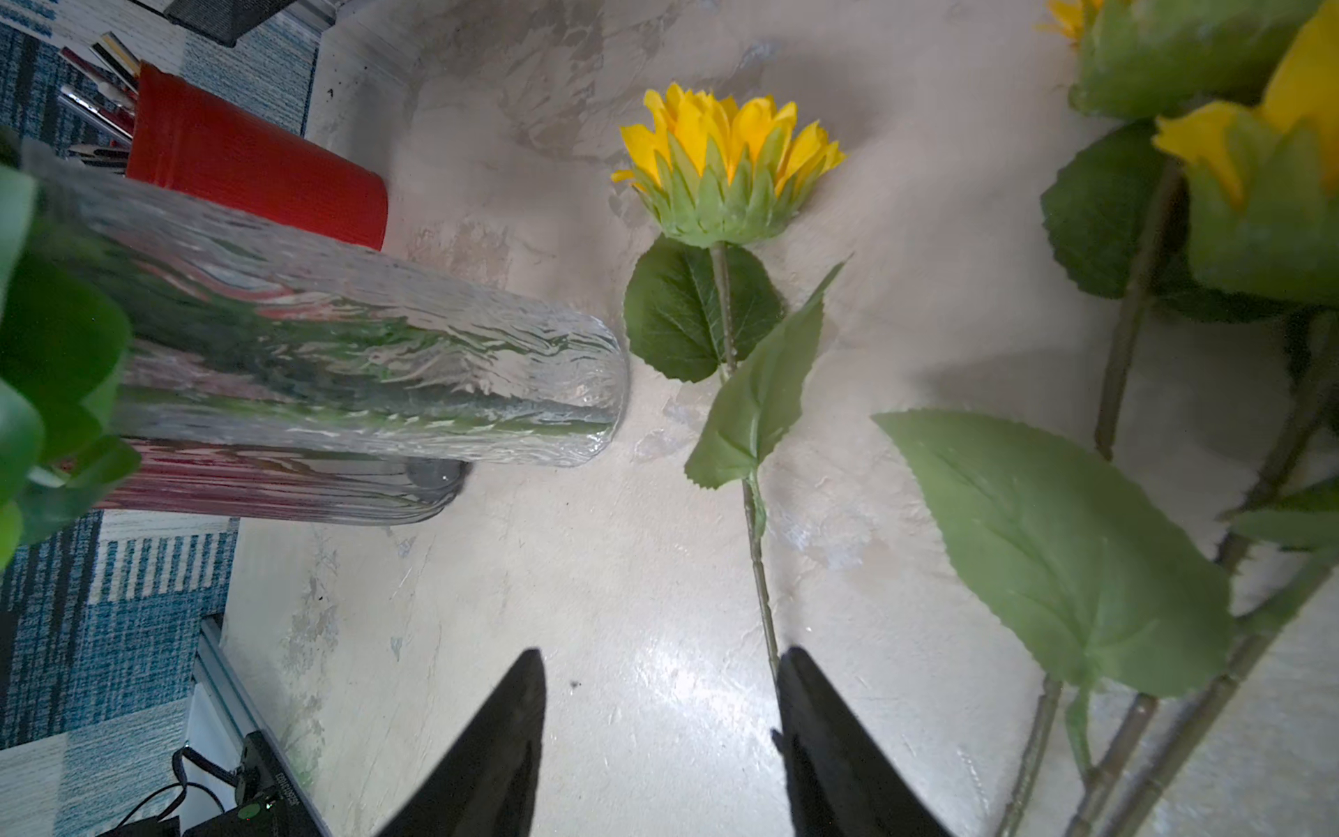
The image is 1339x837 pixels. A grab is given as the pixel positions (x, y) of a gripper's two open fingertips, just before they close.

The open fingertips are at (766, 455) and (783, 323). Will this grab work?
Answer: No

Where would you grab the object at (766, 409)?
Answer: [[705, 368], [837, 472]]

